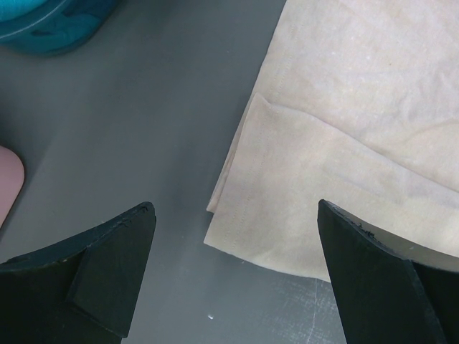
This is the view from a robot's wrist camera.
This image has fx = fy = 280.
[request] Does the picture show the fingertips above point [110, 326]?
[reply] Yes.
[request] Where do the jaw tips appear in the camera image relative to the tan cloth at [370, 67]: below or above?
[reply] Below.
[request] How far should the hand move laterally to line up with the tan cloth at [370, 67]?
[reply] Right 4.5 inches.
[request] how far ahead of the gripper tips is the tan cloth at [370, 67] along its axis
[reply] 5.5 inches.
